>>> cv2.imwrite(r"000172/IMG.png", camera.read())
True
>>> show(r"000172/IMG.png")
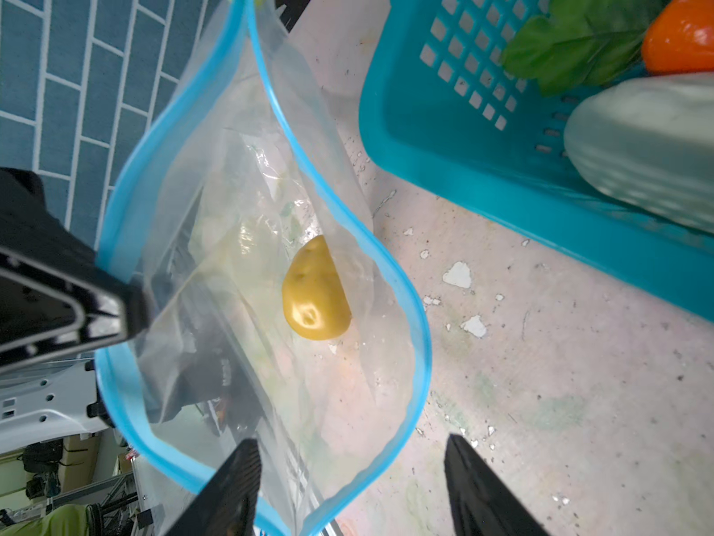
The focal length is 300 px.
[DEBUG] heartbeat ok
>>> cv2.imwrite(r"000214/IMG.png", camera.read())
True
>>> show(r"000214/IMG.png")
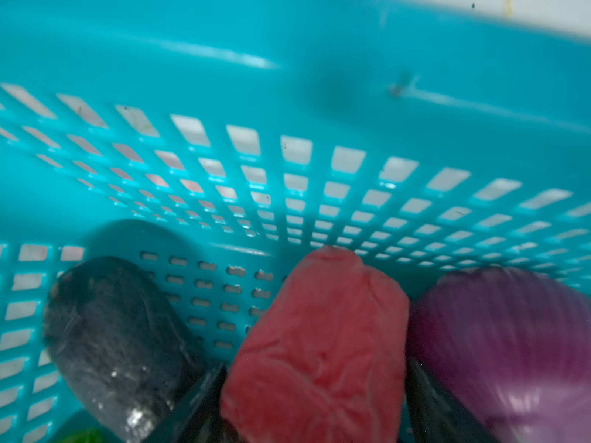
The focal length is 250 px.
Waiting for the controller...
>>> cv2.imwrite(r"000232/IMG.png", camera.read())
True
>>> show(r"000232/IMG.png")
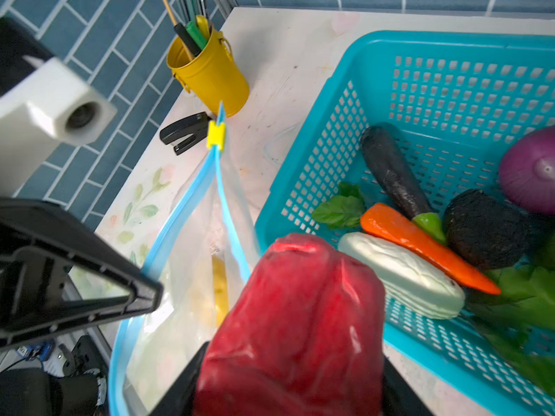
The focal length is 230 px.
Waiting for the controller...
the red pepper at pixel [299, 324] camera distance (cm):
7.2
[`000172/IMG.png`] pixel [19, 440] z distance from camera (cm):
26.2
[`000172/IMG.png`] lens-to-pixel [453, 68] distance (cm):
16.0
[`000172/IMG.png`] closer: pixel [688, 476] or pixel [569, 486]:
pixel [688, 476]
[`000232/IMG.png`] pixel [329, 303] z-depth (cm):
7.6
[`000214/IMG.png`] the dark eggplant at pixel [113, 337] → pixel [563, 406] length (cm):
14.9
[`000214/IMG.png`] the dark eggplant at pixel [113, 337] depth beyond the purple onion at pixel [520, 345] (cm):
2.5
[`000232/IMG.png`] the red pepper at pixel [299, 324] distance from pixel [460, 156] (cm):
31.7
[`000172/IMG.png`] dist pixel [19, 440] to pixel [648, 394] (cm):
48.0
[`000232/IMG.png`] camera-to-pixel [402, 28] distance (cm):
38.0
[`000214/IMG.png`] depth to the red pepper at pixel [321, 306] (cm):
8.3
